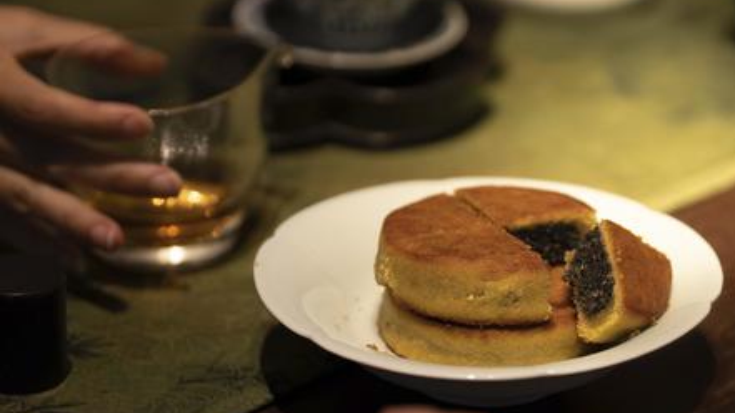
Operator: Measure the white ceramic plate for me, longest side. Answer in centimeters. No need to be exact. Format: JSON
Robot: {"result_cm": 16}
